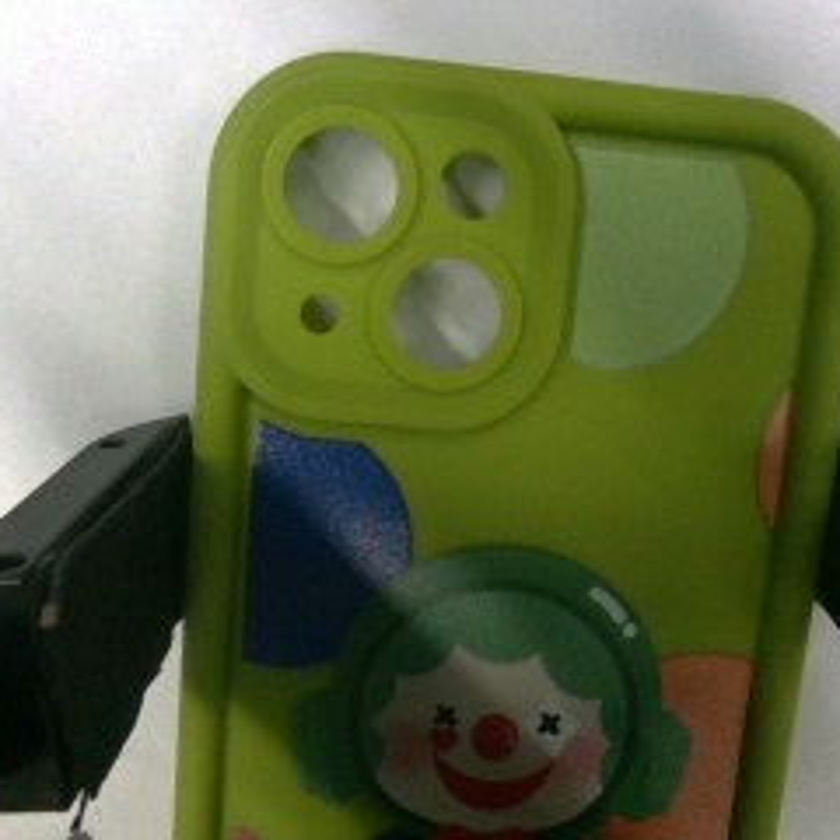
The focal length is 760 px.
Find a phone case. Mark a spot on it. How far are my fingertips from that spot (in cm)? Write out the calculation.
Where the fingertips would meet: at (482, 476), depth ≈ 11.2 cm
Phone case: at (533, 288), depth ≈ 8.6 cm
Forward = object depth - fingertip depth = 8.6 - 11.2 = -2.6 cm
Right of the fingertips ≈ 0.4 cm
Down from the fingertips ≈ -2.3 cm
Total distance = sqrt(forward^2 + right^2 + down^2) = sqrt((-2.6)^2 + 0.4^2 + (-2.3)^2) = 3.5 cm
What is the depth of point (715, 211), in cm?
8.6
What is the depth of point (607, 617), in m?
0.092
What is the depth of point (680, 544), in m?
0.091
